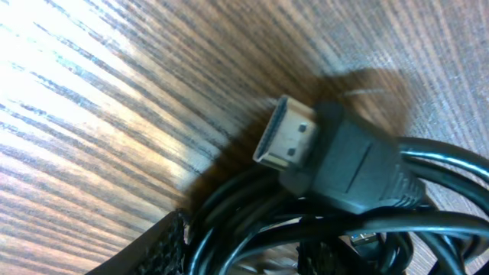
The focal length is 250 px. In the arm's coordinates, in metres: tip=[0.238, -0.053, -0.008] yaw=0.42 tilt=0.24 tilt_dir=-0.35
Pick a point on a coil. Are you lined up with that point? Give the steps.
Coil: at (321, 221)
Spot straight below the gripper: (242, 225)
Gap right in the picture ≈ 0.022 m
Gap up in the picture ≈ 0.018 m
Picture right, in the arm's axes = (cos(yaw), sin(yaw)) = (cos(0.42), sin(0.42)) = (0.913, 0.408)
Picture up, in the arm's axes = (-sin(yaw), cos(yaw)) = (-0.408, 0.913)
Move = gap right × picture right + gap up × picture up = 0.022 × (0.913, 0.408) + 0.018 × (-0.408, 0.913) = (0.013, 0.025) m
Goal = tip + move = (0.238, -0.053) + (0.013, 0.025) = (0.251, -0.028) m
Distance to move = √(0.013² + 0.025²) = 0.028 m
Lined up (within 0.02 m)? 0.028 ≥ 0.02, so no
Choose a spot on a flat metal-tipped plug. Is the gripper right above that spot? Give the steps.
Flat metal-tipped plug: at (306, 145)
Spot straight below the gripper: (242, 225)
Gap right in the picture ≈ 0.014 m
Gap up in the picture ≈ 0.046 m
Picture right, in the arm's axes = (cos(yaw), sin(yaw)) = (cos(0.42), sin(0.42)) = (0.913, 0.408)
Picture up, in the arm's axes = (-sin(yaw), cos(yaw)) = (-0.408, 0.913)
Move = gap right × picture right + gap up × picture up = 0.014 × (0.913, 0.408) + 0.046 × (-0.408, 0.913) = (-0.006, 0.048) m
Goal = tip + move = (0.238, -0.053) + (-0.006, 0.048) = (0.232, -0.005) m
Distance to move = √((-0.006)² + 0.048²) = 0.048 m
Lined up (within 0.02 m)? 0.048 ≥ 0.02, so no
